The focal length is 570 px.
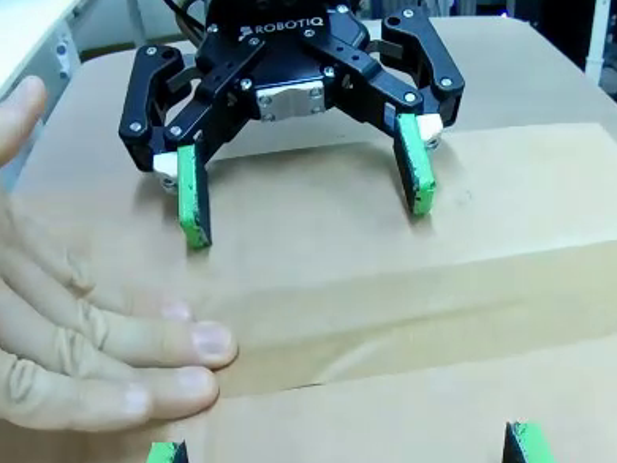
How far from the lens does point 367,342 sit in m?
0.30

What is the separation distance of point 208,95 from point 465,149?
211 mm

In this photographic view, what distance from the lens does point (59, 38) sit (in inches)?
57.99

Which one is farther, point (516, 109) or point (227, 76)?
point (516, 109)

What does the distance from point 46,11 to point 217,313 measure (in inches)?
38.99

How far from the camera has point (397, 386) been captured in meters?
0.27

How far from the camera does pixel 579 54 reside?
1834 mm

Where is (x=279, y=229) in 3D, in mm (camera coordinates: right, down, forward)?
(-19, -1, 375)

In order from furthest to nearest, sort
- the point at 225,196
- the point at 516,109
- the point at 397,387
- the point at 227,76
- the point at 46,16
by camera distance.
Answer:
the point at 46,16, the point at 516,109, the point at 225,196, the point at 227,76, the point at 397,387

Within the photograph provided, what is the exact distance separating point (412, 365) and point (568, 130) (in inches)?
11.69

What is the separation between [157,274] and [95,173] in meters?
0.18

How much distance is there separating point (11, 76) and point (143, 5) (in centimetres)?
205.7

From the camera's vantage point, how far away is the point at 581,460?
0.23 metres

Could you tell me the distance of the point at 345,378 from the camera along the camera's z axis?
0.28m

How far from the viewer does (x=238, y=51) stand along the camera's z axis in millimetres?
351

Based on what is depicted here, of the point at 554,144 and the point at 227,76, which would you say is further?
the point at 554,144

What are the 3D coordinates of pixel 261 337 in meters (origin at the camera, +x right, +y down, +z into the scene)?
(-0.025, 0.057, 0.305)

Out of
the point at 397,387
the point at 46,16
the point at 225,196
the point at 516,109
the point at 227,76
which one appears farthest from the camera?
the point at 46,16

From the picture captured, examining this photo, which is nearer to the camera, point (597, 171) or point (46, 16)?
point (597, 171)

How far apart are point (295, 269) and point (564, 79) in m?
0.41

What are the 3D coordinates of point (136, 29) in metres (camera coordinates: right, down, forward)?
(-0.819, -0.989, 2.573)

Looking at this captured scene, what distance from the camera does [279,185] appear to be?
416 millimetres

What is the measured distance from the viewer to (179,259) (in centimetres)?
36.1
